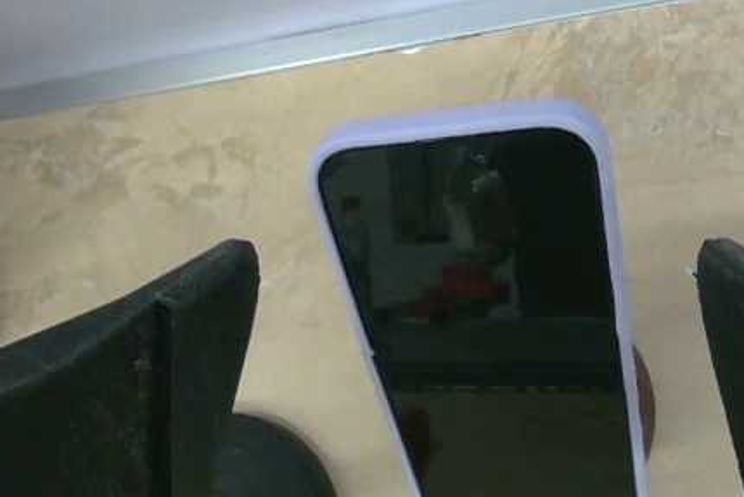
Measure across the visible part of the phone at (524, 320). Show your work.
Real span ≈ 7.4 cm
Edge pixels: (360, 341), (627, 308)
Span in the image = √((627 - 360)² + (341 - 308)²) = 269 px
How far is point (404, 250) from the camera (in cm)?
19.2
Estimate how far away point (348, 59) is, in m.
0.407
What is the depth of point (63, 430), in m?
0.081
